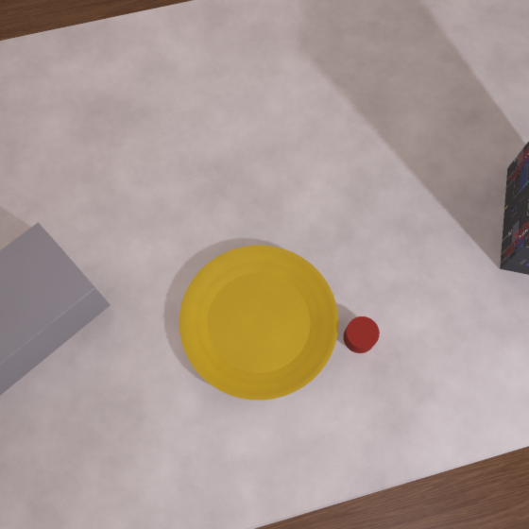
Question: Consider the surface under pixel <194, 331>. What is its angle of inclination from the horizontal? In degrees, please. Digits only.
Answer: 24

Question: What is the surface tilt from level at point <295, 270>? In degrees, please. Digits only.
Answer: 24

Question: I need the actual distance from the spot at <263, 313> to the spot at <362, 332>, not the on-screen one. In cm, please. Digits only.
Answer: 9

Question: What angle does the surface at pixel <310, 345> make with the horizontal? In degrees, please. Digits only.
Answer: 22

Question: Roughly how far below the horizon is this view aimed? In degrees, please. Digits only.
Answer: 70

